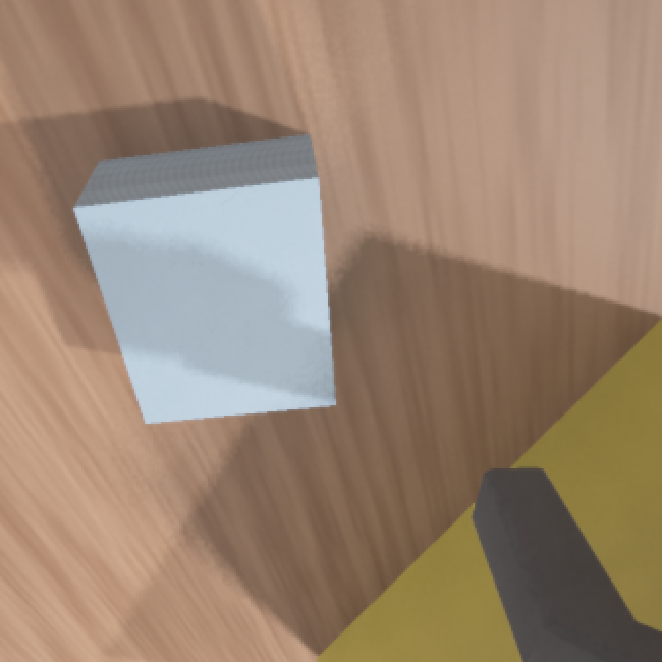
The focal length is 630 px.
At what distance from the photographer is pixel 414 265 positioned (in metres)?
0.120

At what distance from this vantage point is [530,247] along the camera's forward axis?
12.0 centimetres

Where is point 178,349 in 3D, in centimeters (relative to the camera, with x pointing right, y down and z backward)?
(-2.6, 0.3, -10.3)

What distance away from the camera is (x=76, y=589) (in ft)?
0.565

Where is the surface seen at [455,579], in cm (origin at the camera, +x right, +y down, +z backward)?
(3.0, 6.1, -15.7)

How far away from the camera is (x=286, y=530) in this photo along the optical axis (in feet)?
0.536

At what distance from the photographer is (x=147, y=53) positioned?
0.093 metres

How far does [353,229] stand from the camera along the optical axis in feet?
0.374

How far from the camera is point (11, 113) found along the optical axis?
0.315 feet

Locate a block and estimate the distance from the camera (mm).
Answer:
(214, 278), 96 mm

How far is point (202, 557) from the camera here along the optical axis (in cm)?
16.7
